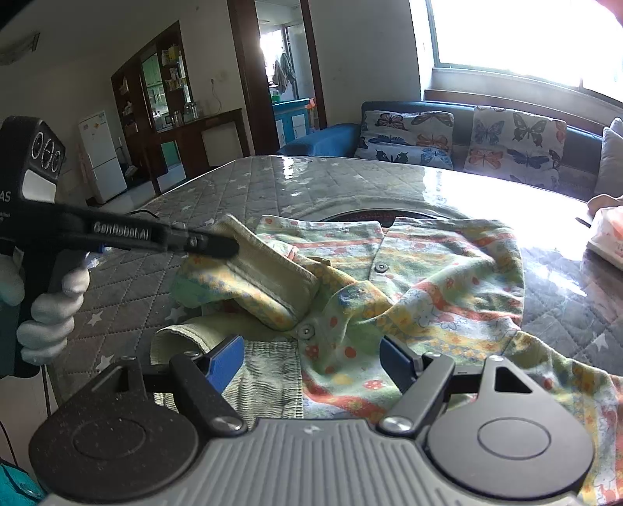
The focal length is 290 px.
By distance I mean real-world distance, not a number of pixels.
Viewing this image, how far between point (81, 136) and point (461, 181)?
4793 mm

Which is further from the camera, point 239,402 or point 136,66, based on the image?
point 136,66

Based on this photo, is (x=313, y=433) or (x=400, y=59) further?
(x=400, y=59)

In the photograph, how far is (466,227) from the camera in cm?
32.4

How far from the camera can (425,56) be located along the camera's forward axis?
165.1cm

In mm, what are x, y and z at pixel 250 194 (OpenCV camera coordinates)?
(-117, -144, 532)

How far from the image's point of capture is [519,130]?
3.930 ft

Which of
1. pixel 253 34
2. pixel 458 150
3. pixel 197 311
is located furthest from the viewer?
pixel 253 34

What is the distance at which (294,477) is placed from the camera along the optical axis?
0.04 metres

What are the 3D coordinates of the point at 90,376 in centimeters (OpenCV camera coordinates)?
(-22.0, 10.6, 21.2)

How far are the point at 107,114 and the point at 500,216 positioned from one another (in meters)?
5.37

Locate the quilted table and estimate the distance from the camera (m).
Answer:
(273, 183), 0.566 m

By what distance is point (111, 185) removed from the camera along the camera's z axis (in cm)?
364.0

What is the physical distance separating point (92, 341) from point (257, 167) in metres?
0.57

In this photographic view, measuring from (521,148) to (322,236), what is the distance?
1.60m

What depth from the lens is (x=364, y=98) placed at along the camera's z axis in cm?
184.7

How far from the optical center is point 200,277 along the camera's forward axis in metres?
0.21

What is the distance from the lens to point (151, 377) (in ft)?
0.25
